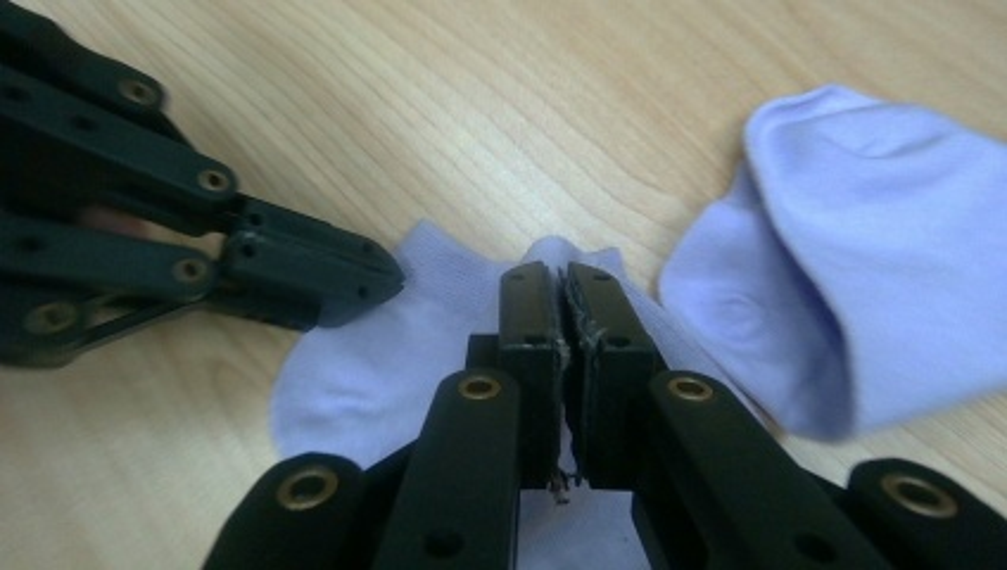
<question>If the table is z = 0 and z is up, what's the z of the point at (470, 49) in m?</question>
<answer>0.000</answer>
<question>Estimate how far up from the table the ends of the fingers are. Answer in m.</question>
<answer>0.031</answer>
